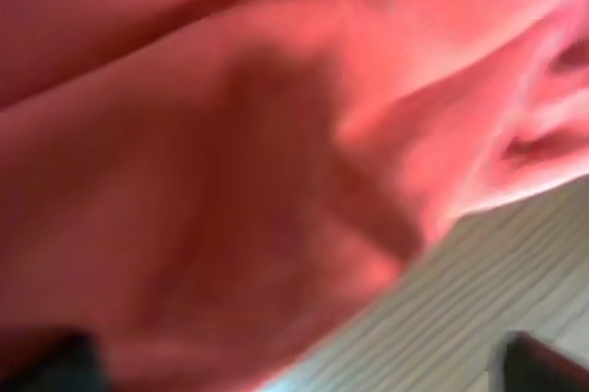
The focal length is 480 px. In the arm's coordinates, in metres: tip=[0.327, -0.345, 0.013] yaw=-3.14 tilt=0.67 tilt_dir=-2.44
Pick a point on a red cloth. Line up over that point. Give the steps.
Red cloth: at (194, 146)
Going straight down, the gripper lands at: (246, 326)
Error right in the image ≈ -0.012 m
Error up in the image ≈ 0.043 m
Image right, in the arm's axes = (cos(yaw), sin(yaw)) = (cos(-3.14), sin(-3.14)) = (-1.000, -0.002)
Image up, in the arm's axes = (-sin(yaw), cos(yaw)) = (0.002, -1.000)
Move = error right · image right + error up · image up = -0.012 · (-1.000, -0.002) + 0.043 · (0.002, -1.000) = (0.012, -0.043) m
New position = tip + move = (0.327, -0.345) + (0.012, -0.043) = (0.339, -0.388) m
Length of the move = √(0.012² + (-0.043)²) = 0.045 m
Lined up before the move (within 0.02 m)? 0.045 ≥ 0.02, so no
